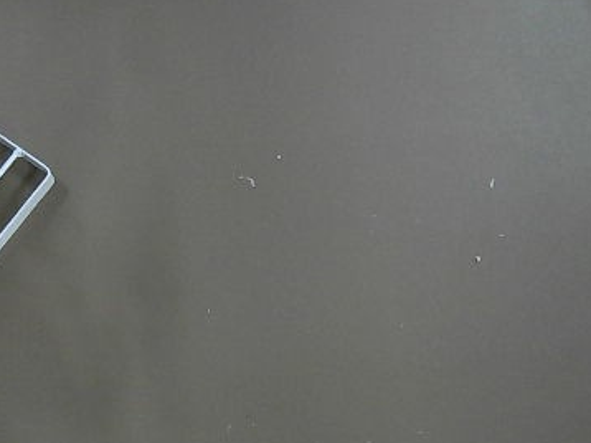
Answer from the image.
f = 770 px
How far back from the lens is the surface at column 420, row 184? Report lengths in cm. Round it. roughly 53 cm
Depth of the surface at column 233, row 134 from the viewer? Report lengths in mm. roughly 520 mm
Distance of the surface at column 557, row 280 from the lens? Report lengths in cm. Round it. roughly 52 cm
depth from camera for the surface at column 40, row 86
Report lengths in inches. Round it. roughly 20 in
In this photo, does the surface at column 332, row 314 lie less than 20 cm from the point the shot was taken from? no
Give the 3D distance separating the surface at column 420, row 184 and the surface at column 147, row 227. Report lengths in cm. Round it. roughly 18 cm
